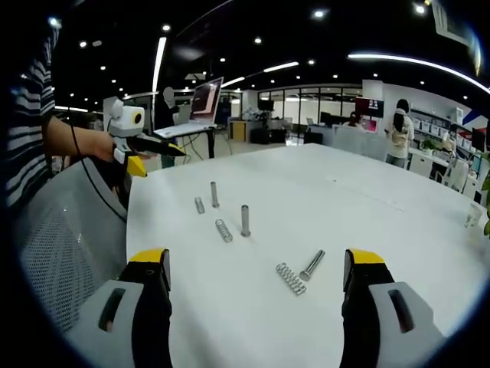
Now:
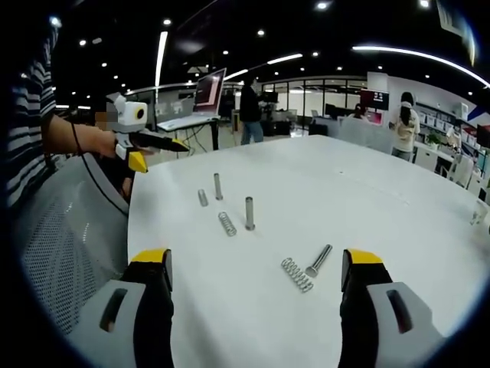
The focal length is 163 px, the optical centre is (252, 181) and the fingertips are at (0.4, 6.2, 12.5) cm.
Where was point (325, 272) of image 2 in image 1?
[318, 276]
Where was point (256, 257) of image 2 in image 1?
[251, 263]
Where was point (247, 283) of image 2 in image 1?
[243, 286]
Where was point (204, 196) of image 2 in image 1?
[200, 204]
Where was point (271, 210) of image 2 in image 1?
[266, 217]
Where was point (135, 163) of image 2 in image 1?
[133, 167]
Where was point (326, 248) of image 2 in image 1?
[319, 253]
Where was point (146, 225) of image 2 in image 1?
[143, 231]
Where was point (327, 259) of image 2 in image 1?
[319, 264]
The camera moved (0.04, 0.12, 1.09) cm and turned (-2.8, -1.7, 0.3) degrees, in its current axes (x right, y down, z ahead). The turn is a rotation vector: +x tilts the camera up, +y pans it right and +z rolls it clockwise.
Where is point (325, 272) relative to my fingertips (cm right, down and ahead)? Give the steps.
Same point in image 1: (318, 276)
Lens distortion: too large to triangulate
Estimated depth ≈ 17.4 cm
Right of the camera ≈ 9.7 cm
Down from the camera ≈ 12.0 cm
From the fingertips = (right, down, depth) - fingertips = (9.7, 12.0, 17.4) - (0.4, 6.2, 12.5) = (9.3, 5.8, 4.9) cm
Between the fingers? no
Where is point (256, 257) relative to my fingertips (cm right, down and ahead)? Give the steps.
Same point in image 1: (251, 263)
Lens distortion: small
Corrected for the turn = (251, 263) rotated by (2.8, 1.7, -0.3) degrees = (256, 253)
Parallax in y = 253 - 257 = -4 px, too small to triangulate
Estimated depth ≈ 20.8 cm
Right of the camera ≈ 0.5 cm
Down from the camera ≈ 10.6 cm
From the fingertips = (right, down, depth) - fingertips = (0.5, 10.6, 20.8) - (0.4, 6.2, 12.5) = (0.1, 4.4, 8.3) cm
Between the fingers? no
